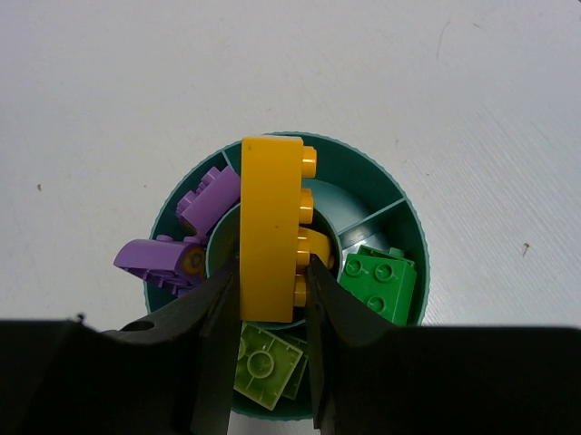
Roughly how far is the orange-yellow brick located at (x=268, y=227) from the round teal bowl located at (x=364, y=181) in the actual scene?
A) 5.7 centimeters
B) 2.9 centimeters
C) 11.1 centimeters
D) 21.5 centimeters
C)

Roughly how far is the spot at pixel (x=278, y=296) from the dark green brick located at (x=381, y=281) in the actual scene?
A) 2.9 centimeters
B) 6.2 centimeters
B)

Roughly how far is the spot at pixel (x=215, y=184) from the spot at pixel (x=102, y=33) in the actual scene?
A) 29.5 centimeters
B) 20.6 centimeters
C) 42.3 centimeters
A)

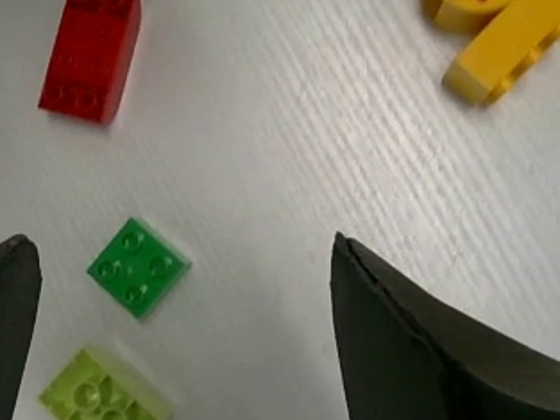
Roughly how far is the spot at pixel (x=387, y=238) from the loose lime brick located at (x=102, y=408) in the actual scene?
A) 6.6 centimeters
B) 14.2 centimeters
B)

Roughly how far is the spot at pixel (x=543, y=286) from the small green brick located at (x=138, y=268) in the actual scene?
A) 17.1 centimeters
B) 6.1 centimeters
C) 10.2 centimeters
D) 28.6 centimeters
A)

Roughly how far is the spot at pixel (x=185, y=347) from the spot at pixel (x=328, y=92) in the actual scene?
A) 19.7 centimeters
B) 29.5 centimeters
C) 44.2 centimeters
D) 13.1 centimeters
D)

